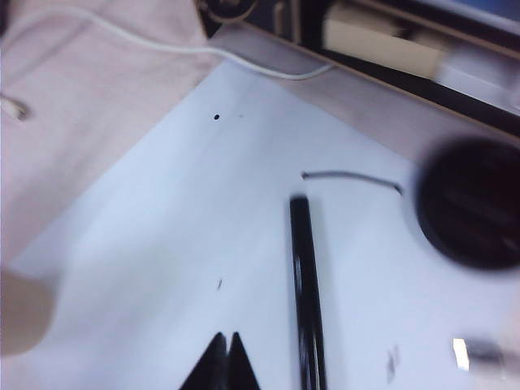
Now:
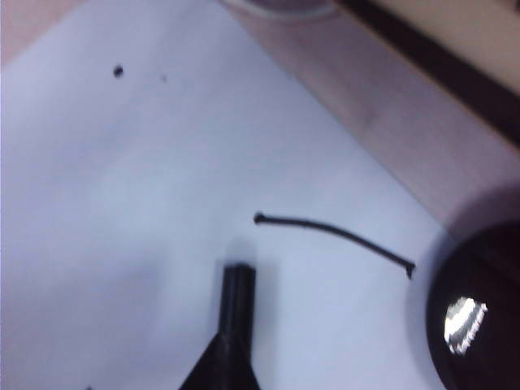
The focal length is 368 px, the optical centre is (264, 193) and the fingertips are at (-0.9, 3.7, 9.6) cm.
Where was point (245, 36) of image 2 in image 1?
[282, 90]
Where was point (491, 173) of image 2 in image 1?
[434, 130]
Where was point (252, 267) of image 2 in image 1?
[305, 198]
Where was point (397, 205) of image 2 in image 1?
[385, 157]
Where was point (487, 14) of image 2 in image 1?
[389, 41]
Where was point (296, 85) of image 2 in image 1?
[316, 109]
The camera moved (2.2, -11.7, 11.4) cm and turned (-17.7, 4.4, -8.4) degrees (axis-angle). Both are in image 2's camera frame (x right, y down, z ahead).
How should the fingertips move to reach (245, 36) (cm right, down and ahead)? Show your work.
Same point in image 1: (282, 90)
Lens distortion: small
Corrected for the turn = (282, 90) rotated by (17.7, -4.4, 8.4) degrees = (280, -46)
Disparity in y = -46 - 36 = -82 px
Pixels from centre = -46 - 193 = -239 px
Depth = (focal length * move down - pixels from centre * move ahead) / disparity = (368 * (-11.7) - (-239) * 11.4) / (-82) = (-4305.6 - (-2724.6)) / (-82) = -1581 / (-82) = 19.3 cm
Right of the camera = (x - centre x) * depth / focal length = (245 - 264) * 19.3 / 368 = -1.0 cm
Down from the camera = (y - centre y) * depth / focal length = (36 - 193) * 19.3 / 368 = -8.2 cm
Offset = (right, down, depth) - fingertips = (-1.0, -8.2, 19.3) - (-0.9, 3.7, 9.6) = (-0.1, -11.9, 9.7) cm
Between the fingers? no
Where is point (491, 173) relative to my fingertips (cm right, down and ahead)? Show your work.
Same point in image 1: (434, 130)
Lens distortion: small
Corrected for the turn = (434, 130) rotated by (17.7, -4.4, 8.4) degrees = (431, 34)
Disparity in y = 34 - 173 = -139 px
Pixels from centre = 34 - 193 = -159 px
Depth = (focal length * move down - pixels from centre * move ahead) / disparity = (368 * (-11.7) - (-159) * 11.4) / (-139) = (-4305.6 - (-1812.6)) / (-139) = -2493 / (-139) = 17.9 cm
Right of the camera = (x - centre x) * depth / focal length = (491 - 264) * 17.9 / 368 = 11.0 cm
Down from the camera = (y - centre y) * depth / focal length = (173 - 193) * 17.9 / 368 = -1.0 cm
Offset = (right, down, depth) - fingertips = (11.0, -1.0, 17.9) - (-0.9, 3.7, 9.6) = (11.9, -4.7, 8.3) cm
Between the fingers? no
